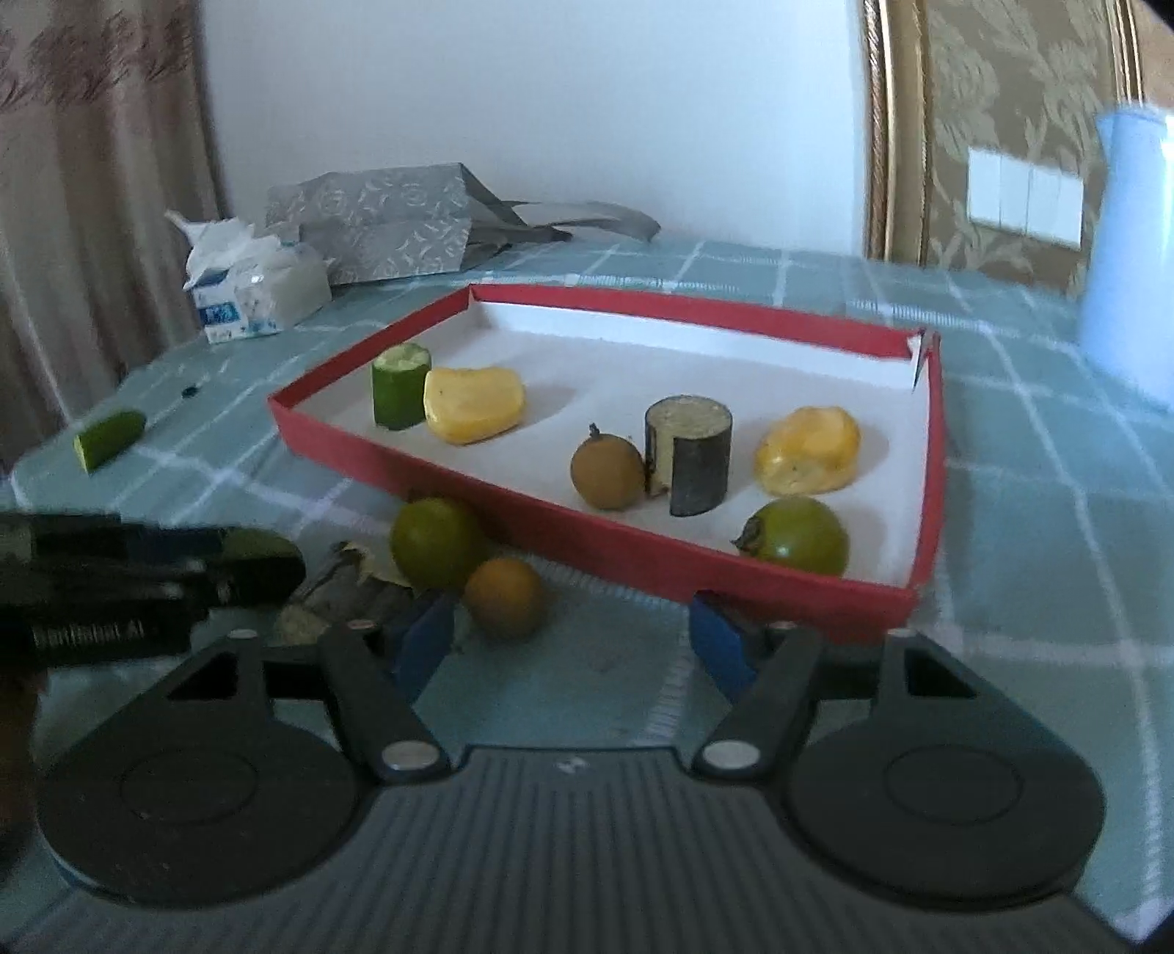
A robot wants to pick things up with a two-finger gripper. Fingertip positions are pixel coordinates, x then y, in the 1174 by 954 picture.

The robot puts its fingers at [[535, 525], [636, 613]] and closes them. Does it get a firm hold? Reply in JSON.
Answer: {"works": false, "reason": "misses"}

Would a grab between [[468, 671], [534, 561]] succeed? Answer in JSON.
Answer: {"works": false, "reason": "blocked"}

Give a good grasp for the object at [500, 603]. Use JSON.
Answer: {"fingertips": [[457, 589], [546, 665]]}

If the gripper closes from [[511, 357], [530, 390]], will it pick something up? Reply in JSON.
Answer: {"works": false, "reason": "misses"}

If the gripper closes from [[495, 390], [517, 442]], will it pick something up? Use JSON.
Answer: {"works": true}

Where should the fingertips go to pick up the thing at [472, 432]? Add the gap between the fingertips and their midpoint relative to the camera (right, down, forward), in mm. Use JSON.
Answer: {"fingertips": [[412, 440], [544, 398]], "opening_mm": 71, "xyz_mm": [-46, -24, 276]}

